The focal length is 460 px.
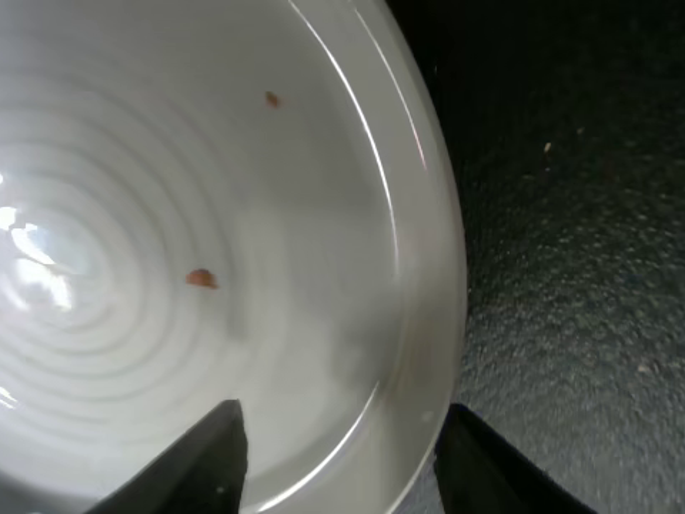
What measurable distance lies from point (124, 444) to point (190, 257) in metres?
0.061

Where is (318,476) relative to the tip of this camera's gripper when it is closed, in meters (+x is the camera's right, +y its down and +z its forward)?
(-0.005, 0.018, 0.016)

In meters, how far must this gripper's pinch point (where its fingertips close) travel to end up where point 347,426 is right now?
0.012

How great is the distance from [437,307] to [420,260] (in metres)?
0.011

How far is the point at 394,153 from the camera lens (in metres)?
0.088

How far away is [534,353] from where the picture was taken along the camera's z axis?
0.105 meters

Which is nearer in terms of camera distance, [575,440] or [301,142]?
[301,142]

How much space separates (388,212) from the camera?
3.59 inches

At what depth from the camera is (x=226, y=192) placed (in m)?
0.094

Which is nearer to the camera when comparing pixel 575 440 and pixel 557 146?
pixel 557 146

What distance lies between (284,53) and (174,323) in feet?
0.211

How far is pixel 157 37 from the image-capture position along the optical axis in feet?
0.285

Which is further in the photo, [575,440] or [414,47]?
[575,440]

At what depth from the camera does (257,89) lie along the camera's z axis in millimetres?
87

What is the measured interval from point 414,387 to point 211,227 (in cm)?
5.5

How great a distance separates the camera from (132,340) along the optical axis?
11.2 centimetres

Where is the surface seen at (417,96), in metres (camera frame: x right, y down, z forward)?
(0.014, -0.030, 0.086)

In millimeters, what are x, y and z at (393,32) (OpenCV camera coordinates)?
(9, -42, 86)

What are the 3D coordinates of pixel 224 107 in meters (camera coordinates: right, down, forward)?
(-0.023, -0.029, 0.089)

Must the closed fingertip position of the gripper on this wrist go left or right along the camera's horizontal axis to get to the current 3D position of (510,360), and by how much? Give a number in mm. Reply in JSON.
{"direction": "right", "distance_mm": 39}

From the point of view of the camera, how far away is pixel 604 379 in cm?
10.4

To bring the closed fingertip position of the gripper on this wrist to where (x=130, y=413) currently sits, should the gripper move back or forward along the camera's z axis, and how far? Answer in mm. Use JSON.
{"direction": "forward", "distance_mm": 25}

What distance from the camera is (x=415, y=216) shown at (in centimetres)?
9.1

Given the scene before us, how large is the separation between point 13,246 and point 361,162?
0.085m

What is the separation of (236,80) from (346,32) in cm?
2.2
